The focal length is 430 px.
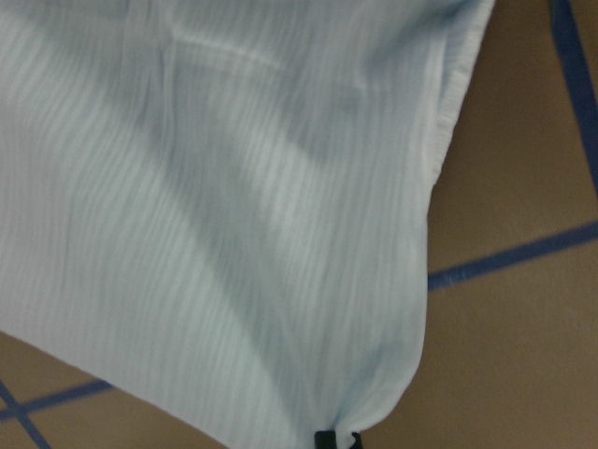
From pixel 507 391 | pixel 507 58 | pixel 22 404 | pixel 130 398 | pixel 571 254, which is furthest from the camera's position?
pixel 22 404

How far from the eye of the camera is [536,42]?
0.617ft

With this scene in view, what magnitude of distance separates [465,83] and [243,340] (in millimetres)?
171

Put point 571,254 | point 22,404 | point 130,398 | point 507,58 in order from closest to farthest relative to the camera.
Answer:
point 507,58 < point 571,254 < point 130,398 < point 22,404

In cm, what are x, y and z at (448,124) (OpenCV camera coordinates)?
(6.8, -4.5, 20.0)

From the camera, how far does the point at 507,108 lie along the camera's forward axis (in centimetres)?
19.7

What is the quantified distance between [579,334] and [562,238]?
0.055m

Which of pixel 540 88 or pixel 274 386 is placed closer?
pixel 540 88

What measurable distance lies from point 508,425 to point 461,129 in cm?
16.9

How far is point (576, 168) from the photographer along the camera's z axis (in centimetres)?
20.0

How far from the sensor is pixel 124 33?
217 mm

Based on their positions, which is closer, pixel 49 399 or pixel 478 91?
pixel 478 91

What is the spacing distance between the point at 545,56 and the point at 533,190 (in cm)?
6.0

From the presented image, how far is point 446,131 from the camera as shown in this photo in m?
0.200

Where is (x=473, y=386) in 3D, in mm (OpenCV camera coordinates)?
(97, 92, 241)

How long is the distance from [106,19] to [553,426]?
322 millimetres

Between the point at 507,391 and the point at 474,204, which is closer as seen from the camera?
the point at 474,204

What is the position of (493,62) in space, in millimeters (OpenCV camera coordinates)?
(86, -72, 192)

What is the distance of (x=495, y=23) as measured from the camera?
188mm

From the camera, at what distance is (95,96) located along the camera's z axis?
22.8 centimetres

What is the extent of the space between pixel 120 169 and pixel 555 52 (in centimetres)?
21.9

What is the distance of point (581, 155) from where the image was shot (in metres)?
0.198

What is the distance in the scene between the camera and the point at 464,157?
0.677ft
